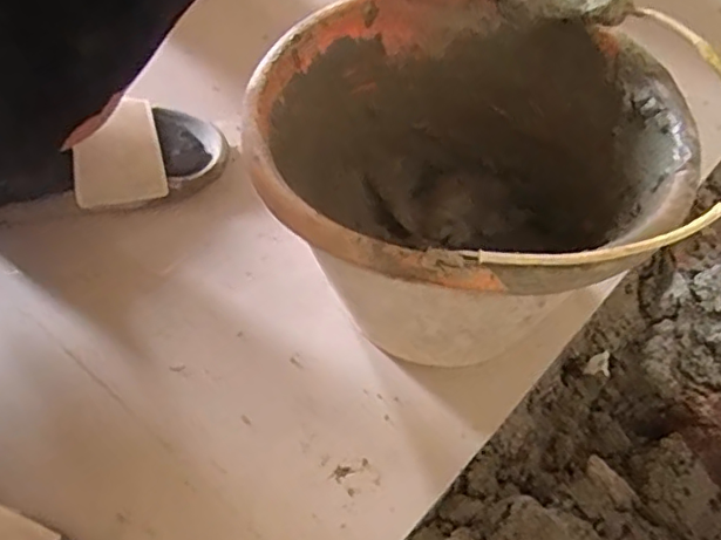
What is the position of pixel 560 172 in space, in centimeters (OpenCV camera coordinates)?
(16.5, -7.9, 54.9)

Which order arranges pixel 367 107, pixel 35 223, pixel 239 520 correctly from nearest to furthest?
pixel 239 520 < pixel 367 107 < pixel 35 223

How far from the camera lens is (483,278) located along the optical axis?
1.203 ft

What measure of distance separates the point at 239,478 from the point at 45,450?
0.509ft

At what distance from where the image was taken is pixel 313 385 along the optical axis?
541 mm

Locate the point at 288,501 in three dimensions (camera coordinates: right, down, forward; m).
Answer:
(-0.055, 0.177, 0.489)

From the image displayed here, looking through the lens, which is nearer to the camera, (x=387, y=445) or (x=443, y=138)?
(x=387, y=445)

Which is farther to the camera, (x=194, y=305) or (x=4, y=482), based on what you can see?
(x=194, y=305)

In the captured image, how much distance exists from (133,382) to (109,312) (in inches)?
3.04

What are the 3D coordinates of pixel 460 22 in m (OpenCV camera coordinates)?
(0.075, -0.184, 0.516)

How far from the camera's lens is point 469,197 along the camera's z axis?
550 millimetres

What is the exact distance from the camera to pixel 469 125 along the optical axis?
1.952 ft

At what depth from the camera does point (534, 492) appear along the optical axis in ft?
1.685

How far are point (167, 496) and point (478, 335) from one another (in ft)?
0.871

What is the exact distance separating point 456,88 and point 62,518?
0.461 meters

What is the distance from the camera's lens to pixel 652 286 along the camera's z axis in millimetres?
617

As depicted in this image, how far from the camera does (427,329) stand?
1.556 ft

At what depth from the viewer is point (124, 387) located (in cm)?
54.4

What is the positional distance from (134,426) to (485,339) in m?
0.287

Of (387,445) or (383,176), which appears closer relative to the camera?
(387,445)

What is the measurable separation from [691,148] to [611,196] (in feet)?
0.264

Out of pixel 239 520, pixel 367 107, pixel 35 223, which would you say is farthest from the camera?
pixel 35 223

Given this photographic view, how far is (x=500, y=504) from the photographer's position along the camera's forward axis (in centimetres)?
50.0
